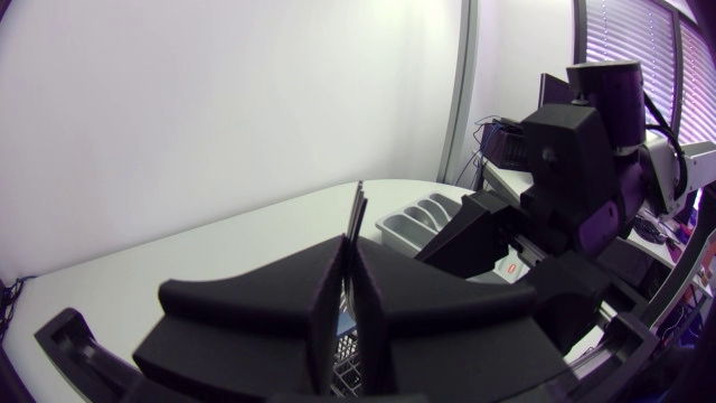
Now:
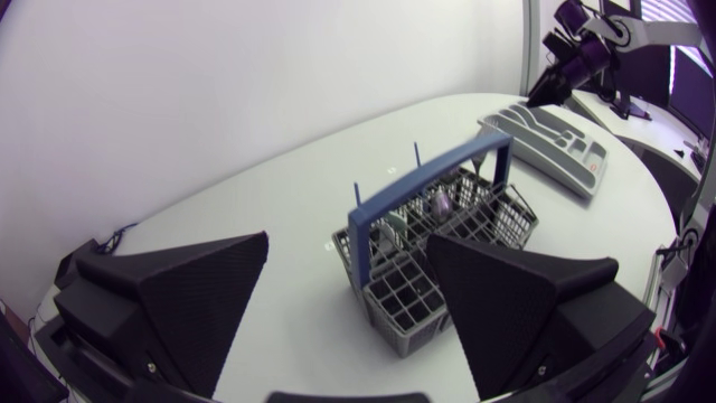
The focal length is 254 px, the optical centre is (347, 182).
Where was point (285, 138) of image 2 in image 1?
[170, 219]
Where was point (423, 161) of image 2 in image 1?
hidden
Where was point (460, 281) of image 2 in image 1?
on the gripper
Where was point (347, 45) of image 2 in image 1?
[243, 123]
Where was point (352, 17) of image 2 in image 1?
[255, 91]
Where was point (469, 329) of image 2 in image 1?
on the gripper
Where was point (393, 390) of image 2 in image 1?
out of view
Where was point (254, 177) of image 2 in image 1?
[135, 259]
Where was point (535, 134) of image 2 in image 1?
hidden
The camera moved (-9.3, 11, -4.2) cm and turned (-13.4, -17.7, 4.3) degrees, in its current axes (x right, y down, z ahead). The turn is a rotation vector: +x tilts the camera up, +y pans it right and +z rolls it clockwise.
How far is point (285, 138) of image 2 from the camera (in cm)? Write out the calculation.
Match in image 1: (170, 219)
Lens distortion: too large to triangulate
Estimated depth: about 71.0 cm
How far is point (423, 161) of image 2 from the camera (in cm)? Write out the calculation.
Match in image 1: hidden, so can't triangulate
Estimated depth: about 57.4 cm
